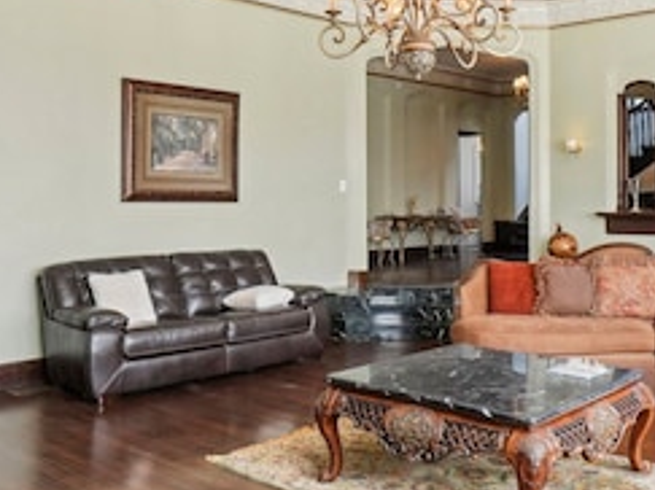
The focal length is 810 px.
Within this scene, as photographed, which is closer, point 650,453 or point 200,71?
point 650,453

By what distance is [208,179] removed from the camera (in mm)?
6954

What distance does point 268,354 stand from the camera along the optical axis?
20.3ft

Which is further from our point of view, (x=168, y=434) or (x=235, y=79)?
(x=235, y=79)

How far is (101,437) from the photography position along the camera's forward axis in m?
4.66

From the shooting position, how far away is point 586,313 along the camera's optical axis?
225 inches

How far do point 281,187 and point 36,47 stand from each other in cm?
253

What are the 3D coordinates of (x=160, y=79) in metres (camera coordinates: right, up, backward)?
(-1.35, 1.36, -6.57)

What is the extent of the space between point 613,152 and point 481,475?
4731mm

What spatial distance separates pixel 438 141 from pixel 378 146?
4.35ft

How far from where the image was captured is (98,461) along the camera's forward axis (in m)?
4.23

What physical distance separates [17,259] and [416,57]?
3.36m

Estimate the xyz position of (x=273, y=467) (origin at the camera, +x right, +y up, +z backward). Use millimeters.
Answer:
(-254, -1075, -4040)

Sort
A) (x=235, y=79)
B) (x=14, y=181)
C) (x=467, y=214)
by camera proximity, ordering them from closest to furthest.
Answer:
(x=14, y=181)
(x=235, y=79)
(x=467, y=214)

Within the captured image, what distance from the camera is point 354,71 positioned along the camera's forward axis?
8.14 meters

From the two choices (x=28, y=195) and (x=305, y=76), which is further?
(x=305, y=76)

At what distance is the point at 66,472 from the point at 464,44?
3.10m

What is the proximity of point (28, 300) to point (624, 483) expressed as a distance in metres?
4.23

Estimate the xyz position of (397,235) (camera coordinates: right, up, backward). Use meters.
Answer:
(1.06, 0.16, -11.98)

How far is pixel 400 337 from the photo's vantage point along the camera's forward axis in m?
7.47

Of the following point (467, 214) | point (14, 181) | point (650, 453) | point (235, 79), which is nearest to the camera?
point (650, 453)

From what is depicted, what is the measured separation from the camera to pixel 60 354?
221 inches

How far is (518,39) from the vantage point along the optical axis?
781 centimetres
